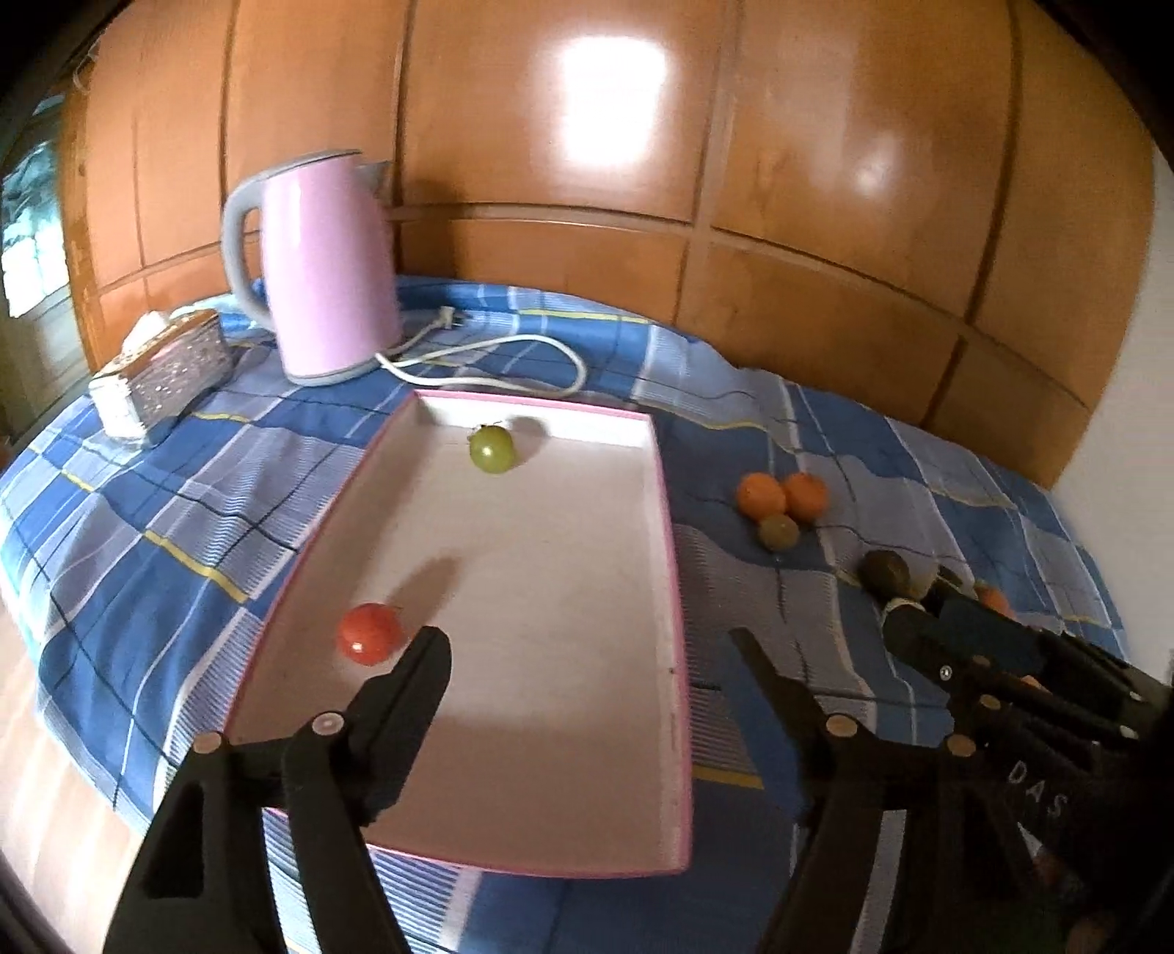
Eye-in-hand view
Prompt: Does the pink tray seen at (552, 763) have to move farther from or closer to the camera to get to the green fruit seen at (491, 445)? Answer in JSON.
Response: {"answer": "farther"}

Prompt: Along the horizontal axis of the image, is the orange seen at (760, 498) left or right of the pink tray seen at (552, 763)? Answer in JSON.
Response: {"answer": "right"}

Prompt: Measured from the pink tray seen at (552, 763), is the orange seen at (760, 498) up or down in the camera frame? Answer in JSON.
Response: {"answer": "up"}

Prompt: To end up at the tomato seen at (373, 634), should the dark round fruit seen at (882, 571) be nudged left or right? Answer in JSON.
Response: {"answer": "left"}

